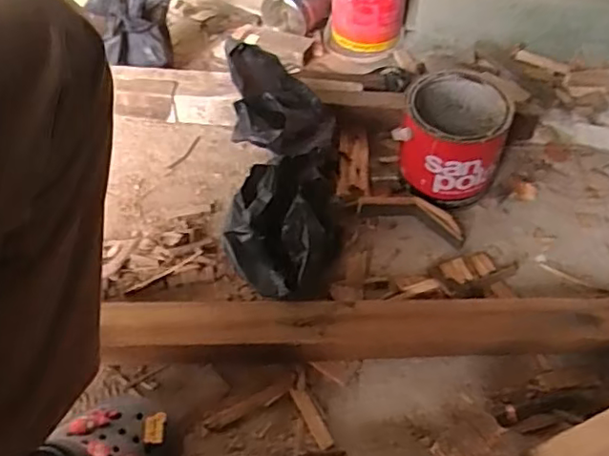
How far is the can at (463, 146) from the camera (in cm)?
91.9
